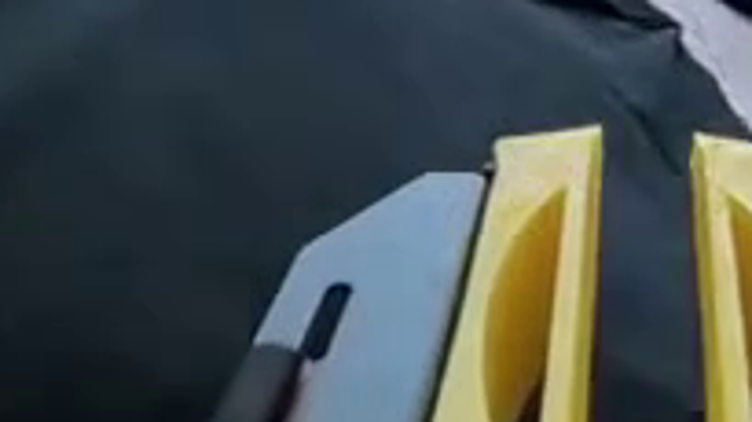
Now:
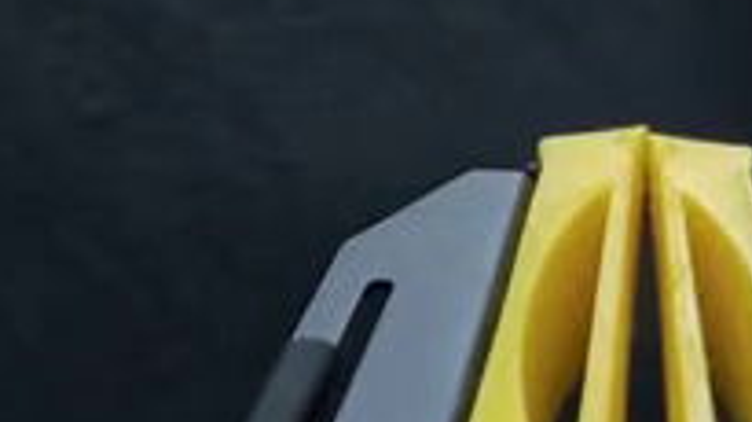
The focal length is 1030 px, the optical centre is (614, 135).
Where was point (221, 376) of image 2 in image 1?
hidden
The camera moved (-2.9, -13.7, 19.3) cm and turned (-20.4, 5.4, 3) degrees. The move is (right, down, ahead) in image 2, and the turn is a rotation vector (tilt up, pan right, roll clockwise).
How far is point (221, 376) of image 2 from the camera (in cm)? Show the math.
Match in image 1: hidden, so can't triangulate
Depth by eye: about 16.8 cm
